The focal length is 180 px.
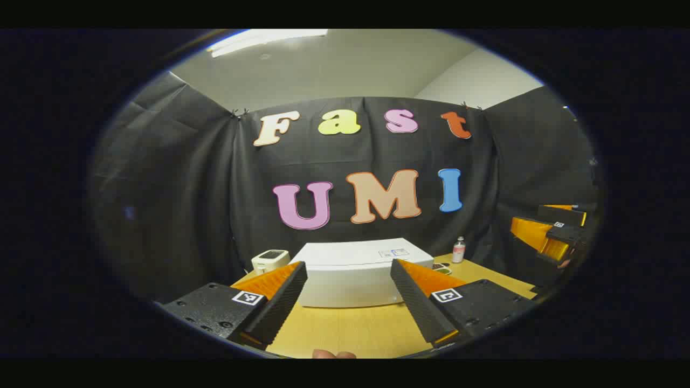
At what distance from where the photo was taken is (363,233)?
0.707 meters

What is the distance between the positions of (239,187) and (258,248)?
34.3 cm

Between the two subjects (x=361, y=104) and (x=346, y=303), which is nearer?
(x=346, y=303)

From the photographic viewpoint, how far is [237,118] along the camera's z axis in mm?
761

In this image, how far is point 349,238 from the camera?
70.7 centimetres

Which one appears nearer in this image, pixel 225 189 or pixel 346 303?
pixel 346 303

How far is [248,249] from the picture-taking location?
2.345ft

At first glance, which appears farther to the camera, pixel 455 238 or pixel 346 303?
pixel 455 238

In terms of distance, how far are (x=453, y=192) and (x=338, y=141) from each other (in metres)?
0.594

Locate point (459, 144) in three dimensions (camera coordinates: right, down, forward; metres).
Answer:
(0.585, -0.311, 0.705)

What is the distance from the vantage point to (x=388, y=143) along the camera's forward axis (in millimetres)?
710

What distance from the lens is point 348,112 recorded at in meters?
0.733

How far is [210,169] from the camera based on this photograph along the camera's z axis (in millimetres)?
632

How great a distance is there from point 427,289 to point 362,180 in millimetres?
641

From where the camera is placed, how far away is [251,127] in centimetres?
74.2

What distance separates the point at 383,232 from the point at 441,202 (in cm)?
31.0

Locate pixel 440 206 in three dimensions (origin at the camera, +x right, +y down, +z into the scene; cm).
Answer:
(43.0, 4.1, 69.1)

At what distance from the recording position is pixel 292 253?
713mm

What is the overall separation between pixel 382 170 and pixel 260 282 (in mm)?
681

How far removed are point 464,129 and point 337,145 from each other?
70.0 cm

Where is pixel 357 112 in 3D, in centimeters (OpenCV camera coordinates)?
(5.7, -46.5, 73.4)
